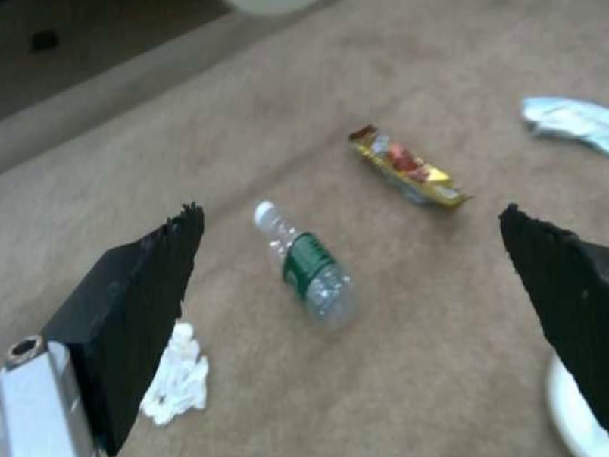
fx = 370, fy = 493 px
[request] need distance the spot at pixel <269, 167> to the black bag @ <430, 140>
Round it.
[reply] I don't see any black bag in this image.
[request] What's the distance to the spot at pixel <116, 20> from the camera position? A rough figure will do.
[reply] 795 mm
